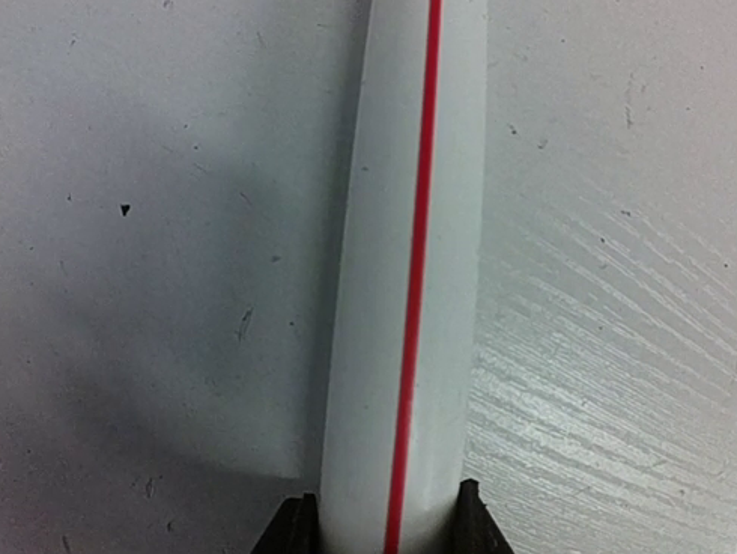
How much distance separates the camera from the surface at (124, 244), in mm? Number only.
105
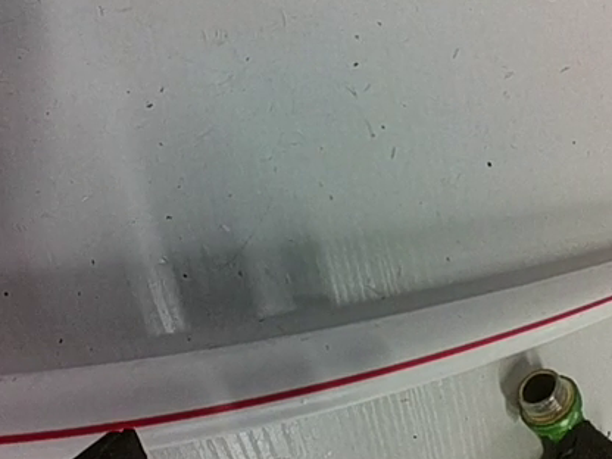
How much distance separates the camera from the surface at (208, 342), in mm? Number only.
150
